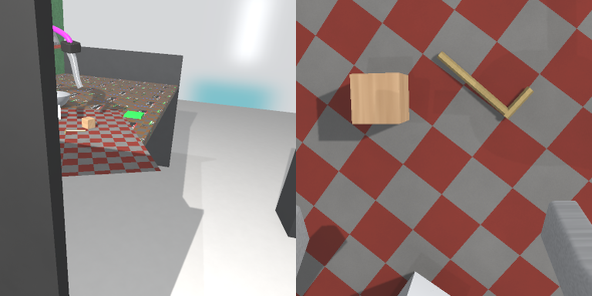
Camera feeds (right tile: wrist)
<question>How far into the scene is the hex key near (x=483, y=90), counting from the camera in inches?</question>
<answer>8.2</answer>
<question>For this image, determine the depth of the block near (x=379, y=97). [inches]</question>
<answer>7.5</answer>
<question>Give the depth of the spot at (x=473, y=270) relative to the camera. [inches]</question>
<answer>9.1</answer>
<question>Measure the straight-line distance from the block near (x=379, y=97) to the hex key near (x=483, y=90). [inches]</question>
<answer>2.5</answer>
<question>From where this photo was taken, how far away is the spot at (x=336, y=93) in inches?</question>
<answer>8.7</answer>
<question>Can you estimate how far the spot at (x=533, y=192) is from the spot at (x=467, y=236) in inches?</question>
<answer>2.1</answer>
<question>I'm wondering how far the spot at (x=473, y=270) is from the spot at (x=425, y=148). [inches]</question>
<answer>3.5</answer>
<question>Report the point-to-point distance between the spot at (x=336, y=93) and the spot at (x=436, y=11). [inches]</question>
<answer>3.3</answer>
